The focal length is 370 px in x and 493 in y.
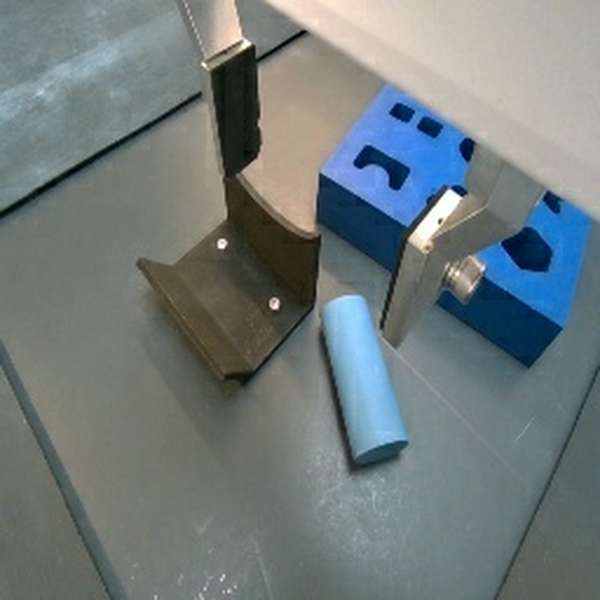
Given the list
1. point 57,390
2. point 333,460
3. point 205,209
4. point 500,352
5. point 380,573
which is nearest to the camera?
point 380,573

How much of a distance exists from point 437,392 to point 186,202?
29.1 centimetres

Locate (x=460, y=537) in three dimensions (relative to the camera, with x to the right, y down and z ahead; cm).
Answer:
(11.9, 12.7, 25.8)

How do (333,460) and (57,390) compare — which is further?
(57,390)

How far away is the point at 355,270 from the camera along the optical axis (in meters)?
0.36

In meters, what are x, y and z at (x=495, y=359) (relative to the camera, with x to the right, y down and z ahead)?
(0.179, 0.040, 0.322)

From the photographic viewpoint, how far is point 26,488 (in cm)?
24.6

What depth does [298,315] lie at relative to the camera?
1.086 ft

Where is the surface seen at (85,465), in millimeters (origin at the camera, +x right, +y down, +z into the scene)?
(-158, 94, 275)

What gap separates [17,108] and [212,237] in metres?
0.24

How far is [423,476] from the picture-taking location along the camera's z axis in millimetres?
276

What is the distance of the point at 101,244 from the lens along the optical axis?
371 millimetres

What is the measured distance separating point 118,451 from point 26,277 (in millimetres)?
176

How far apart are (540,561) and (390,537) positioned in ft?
0.31

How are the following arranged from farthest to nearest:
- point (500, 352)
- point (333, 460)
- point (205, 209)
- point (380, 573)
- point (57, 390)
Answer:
1. point (205, 209)
2. point (500, 352)
3. point (57, 390)
4. point (333, 460)
5. point (380, 573)

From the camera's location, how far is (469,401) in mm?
304

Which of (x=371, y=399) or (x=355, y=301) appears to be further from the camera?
(x=355, y=301)

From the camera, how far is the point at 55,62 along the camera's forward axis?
0.40 metres

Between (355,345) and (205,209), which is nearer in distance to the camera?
(355,345)

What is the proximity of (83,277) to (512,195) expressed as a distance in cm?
37.1

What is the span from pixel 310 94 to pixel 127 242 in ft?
0.93

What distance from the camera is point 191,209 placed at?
0.40 metres

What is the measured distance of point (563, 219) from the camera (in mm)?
332
